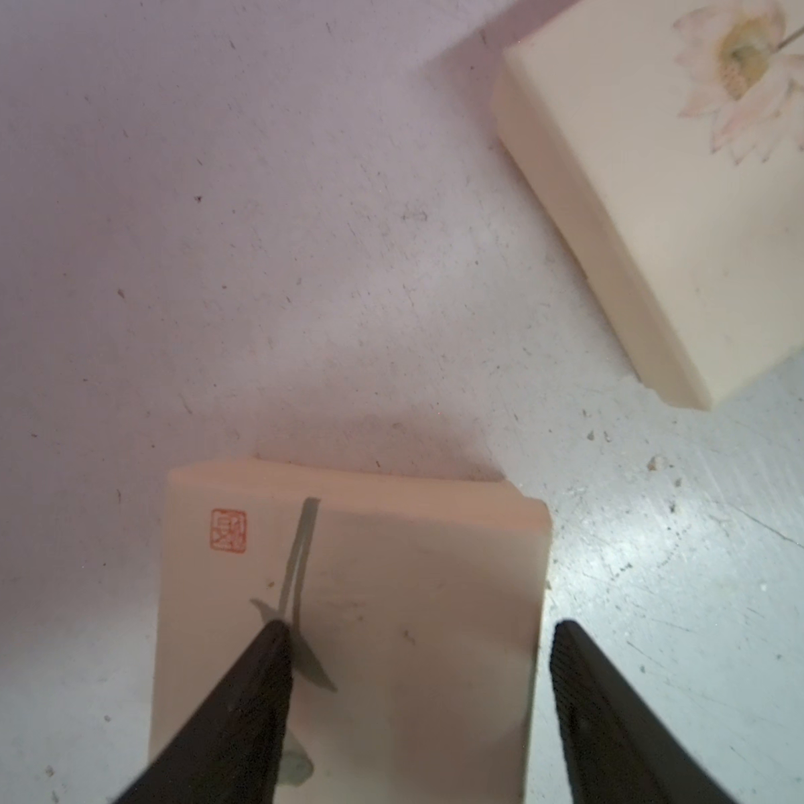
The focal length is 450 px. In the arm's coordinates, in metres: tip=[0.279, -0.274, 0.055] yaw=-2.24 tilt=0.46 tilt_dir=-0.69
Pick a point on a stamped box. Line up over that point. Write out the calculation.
Stamped box: pixel (403, 550)
Spot straight below the gripper: (420, 641)
Gap right in the image: about -0.004 m
Gap up in the image: about 0.018 m
Image right, in the arm's axes = (cos(yaw), sin(yaw)) = (cos(-2.24), sin(-2.24)) = (-0.620, -0.784)
Image up, in the arm's axes = (-sin(yaw), cos(yaw)) = (0.784, -0.620)
Move = gap right * image right + gap up * image up = -0.004 * (-0.620, -0.784) + 0.018 * (0.784, -0.620) = (0.017, -0.008) m
New position = tip + move = (0.279, -0.274) + (0.017, -0.008) = (0.296, -0.282) m
Distance to move = sqrt(0.017^2 + (-0.008)^2) = 0.019 m
Lined up already (within 0.02 m)? 0.019 < 0.02, so yes
